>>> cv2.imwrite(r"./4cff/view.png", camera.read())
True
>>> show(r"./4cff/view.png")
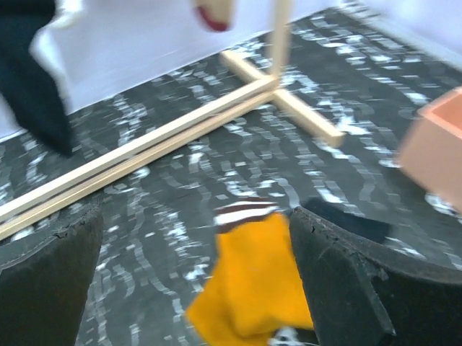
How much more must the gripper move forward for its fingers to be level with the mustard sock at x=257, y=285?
1.0 inches or so.
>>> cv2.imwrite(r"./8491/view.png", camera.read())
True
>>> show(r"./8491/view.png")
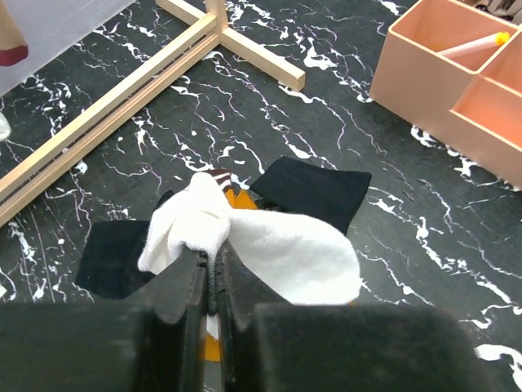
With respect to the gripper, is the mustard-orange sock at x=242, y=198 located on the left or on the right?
That's right.
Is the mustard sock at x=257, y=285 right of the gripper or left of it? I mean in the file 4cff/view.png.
Pretty sure it's right.
